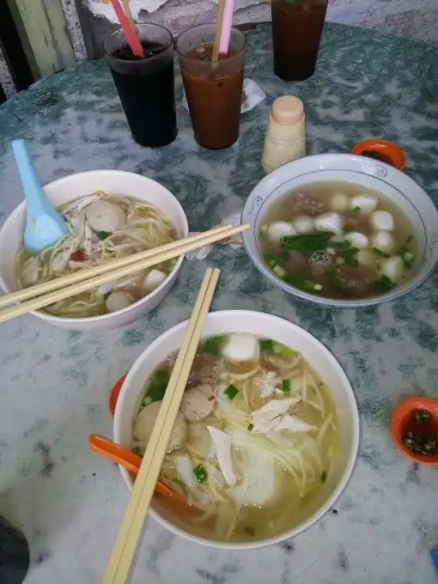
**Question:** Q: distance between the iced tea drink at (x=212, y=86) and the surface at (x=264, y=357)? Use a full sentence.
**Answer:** distance from the iced tea drink at (x=212, y=86) to the surface at (x=264, y=357) is roughly 273 mm

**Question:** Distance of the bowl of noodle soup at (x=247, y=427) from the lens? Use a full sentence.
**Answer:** From the lens, the bowl of noodle soup at (x=247, y=427) is about 573 mm away.

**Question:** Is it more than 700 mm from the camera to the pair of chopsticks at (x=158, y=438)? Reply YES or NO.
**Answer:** NO

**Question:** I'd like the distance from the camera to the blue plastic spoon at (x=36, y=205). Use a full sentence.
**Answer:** The blue plastic spoon at (x=36, y=205) lies at roughly 662 mm from the camera.

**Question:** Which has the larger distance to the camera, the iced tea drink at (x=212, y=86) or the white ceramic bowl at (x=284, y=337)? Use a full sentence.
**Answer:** Comparing the white ceramic bowl at (x=284, y=337) and the iced tea drink at (x=212, y=86), the more distant object is the iced tea drink.

